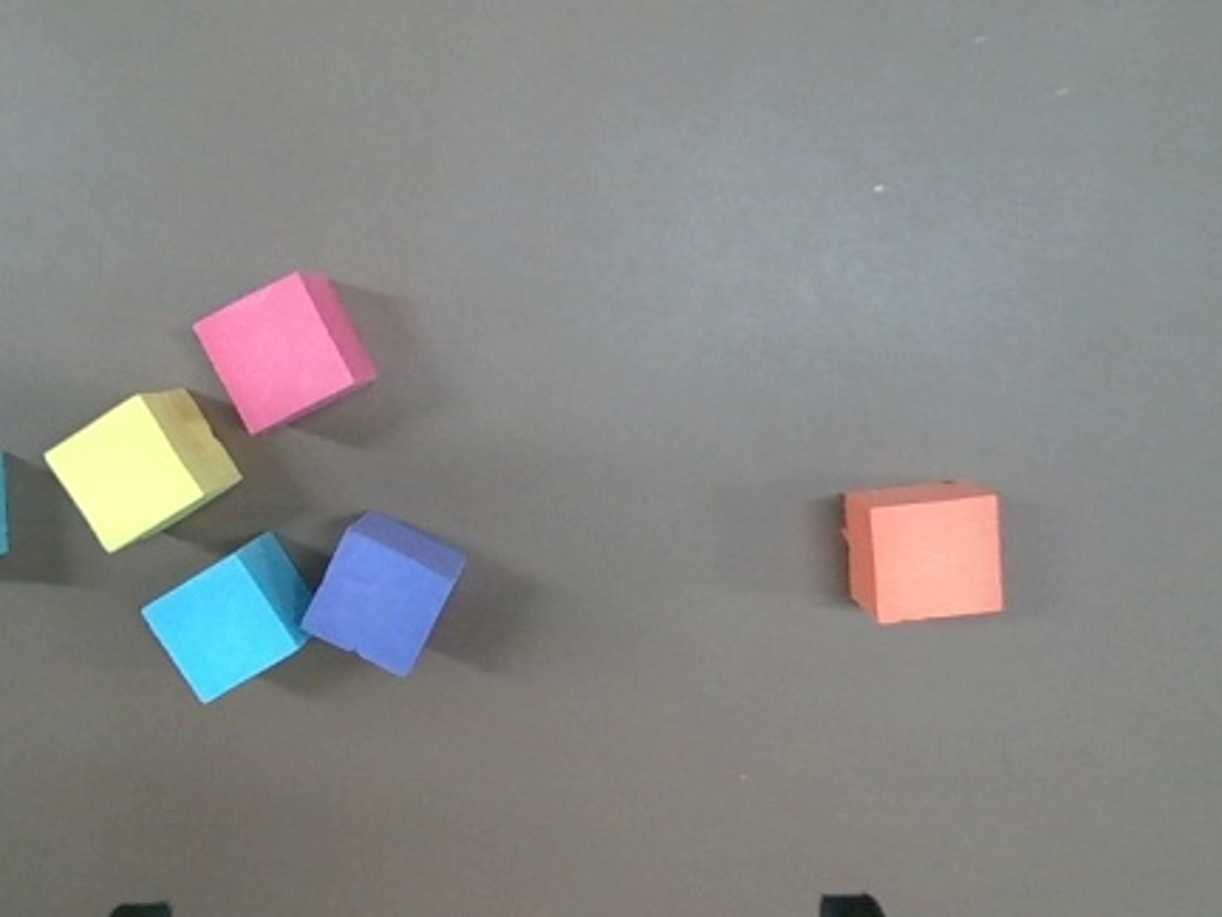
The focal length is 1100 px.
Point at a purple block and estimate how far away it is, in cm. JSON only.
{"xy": [386, 587], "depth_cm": 54.9}
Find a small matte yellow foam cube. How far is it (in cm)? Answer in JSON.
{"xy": [148, 465], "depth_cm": 53.9}
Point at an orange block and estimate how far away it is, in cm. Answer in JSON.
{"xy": [920, 539], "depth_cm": 53.1}
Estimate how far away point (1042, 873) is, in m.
0.620
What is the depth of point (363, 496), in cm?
60.0
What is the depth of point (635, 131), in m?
0.560
